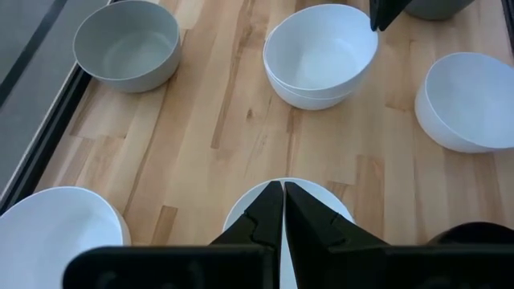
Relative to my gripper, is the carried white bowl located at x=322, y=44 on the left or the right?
right
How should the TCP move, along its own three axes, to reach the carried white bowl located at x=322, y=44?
9.3 cm to the right, 6.9 cm up, 36.6 cm forward.
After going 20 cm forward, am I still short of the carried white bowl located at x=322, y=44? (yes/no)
Yes.
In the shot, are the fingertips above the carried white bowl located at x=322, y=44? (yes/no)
No.
